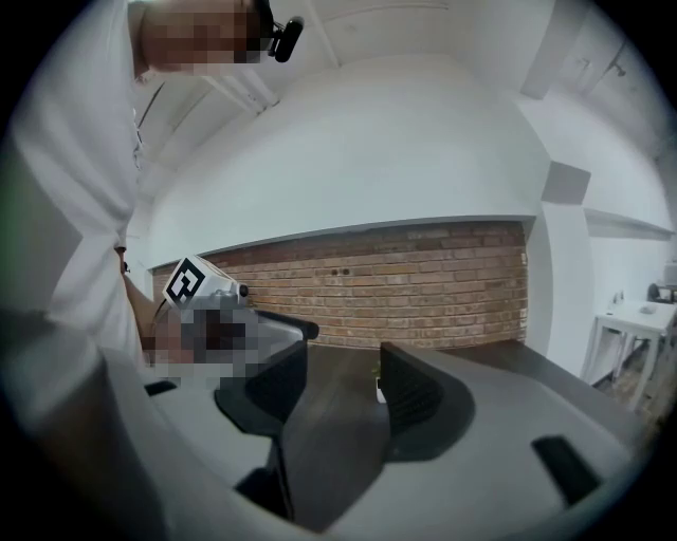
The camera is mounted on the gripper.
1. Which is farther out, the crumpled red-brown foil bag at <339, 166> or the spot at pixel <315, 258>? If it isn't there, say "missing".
missing
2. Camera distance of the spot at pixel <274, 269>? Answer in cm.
106.5cm
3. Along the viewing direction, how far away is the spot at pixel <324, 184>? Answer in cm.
82.0cm
